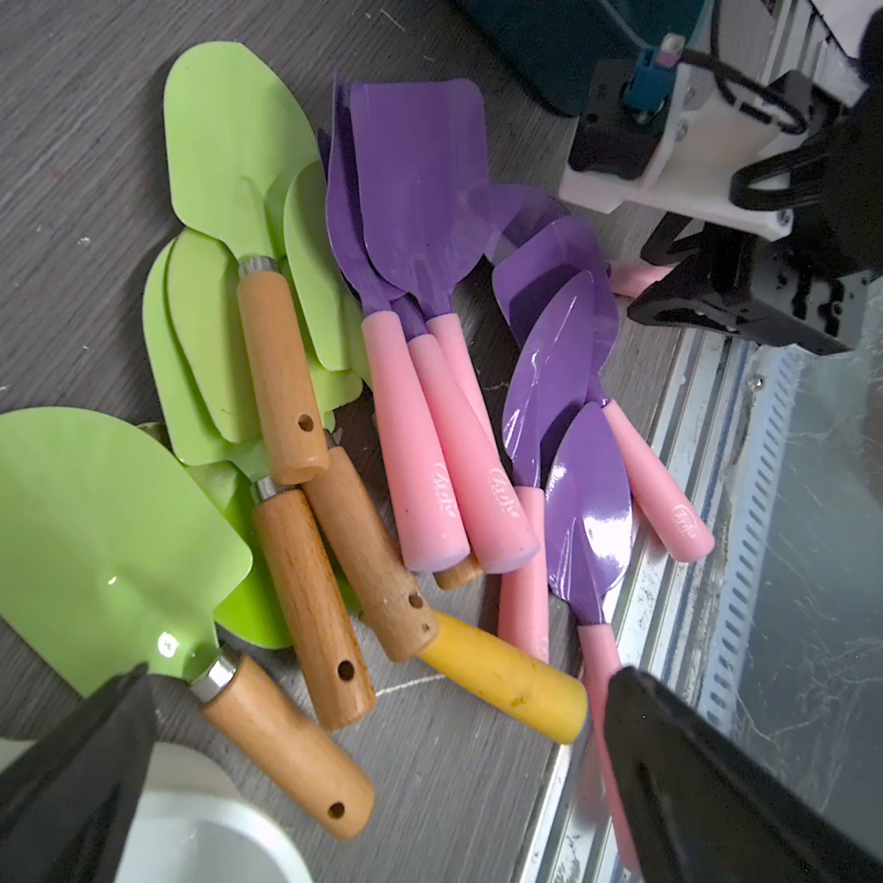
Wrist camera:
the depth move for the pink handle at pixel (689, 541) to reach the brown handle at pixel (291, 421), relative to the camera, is closer
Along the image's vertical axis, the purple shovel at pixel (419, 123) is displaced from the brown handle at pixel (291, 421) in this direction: up.
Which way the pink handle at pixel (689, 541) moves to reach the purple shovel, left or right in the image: left.
